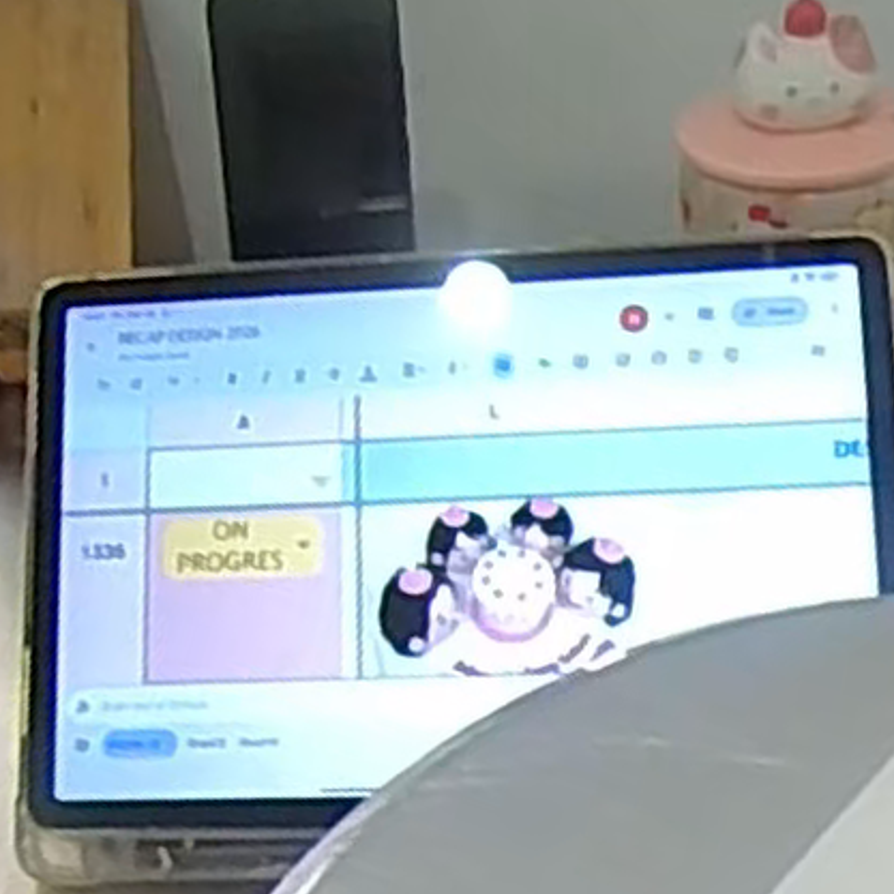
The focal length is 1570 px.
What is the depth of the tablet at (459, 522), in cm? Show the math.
Opposite edges: (24, 560), (893, 560)
Actual size ≈ 26.0 cm
Apparent size = 893 - 24 = 869 px
Distance from the camera = focal length * actual size / apparent size = 1570 * 26.0 / 869 = 47.0 cm
